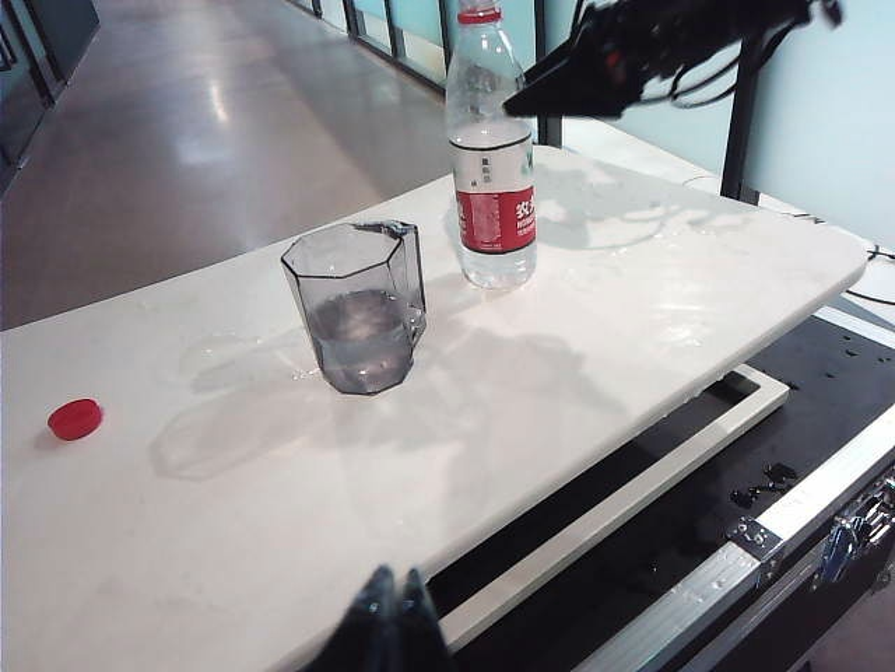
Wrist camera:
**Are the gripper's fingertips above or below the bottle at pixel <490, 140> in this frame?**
below

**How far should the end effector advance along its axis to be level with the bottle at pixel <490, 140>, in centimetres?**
43 centimetres

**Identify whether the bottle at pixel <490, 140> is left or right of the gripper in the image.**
right

